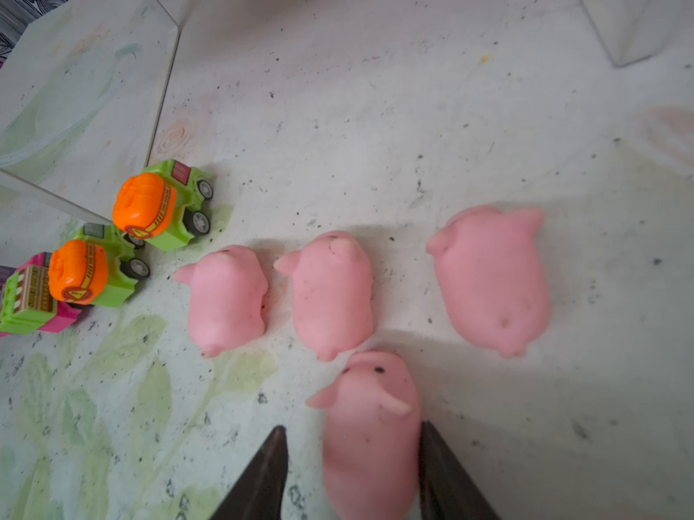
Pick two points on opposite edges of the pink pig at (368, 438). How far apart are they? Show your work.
Real span ≈ 2.9 cm
Opposite edges: (323, 448), (420, 427)
Span in pixels = √((420 - 323)² + (448 - 427)²) = 99 px
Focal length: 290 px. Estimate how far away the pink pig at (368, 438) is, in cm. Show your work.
Depth = focal length × real span / span in pixels = 290 × 2.9 / 99 = 8.5 cm
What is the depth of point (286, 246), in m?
0.15
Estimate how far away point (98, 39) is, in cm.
34.9
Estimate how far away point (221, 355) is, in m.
0.14
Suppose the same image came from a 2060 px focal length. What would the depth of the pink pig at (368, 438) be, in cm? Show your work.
Depth = focal length × real span / span in pixels = 2060 × 2.9 / 99 = 60.3 cm
